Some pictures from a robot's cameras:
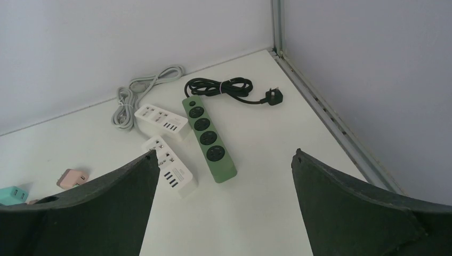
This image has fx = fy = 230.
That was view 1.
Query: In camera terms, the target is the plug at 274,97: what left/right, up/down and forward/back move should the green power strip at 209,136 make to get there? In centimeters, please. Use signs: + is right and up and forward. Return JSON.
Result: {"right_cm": 14.7, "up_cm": 9.0, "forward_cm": 5.6}
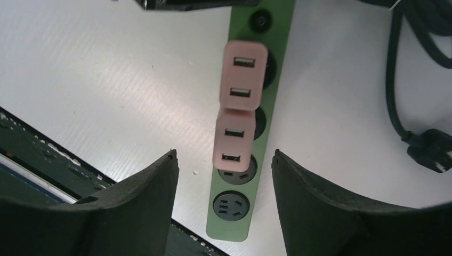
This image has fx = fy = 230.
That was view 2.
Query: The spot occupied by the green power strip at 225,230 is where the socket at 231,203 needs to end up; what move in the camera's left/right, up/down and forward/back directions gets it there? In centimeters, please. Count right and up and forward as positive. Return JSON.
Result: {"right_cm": -0.6, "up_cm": -3.5, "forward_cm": 1.8}
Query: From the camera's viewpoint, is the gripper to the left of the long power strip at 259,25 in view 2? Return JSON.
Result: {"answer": true}
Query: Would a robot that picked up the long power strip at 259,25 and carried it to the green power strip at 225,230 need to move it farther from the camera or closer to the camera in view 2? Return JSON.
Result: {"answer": "farther"}
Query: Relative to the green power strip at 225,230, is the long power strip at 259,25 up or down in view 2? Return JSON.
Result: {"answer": "up"}
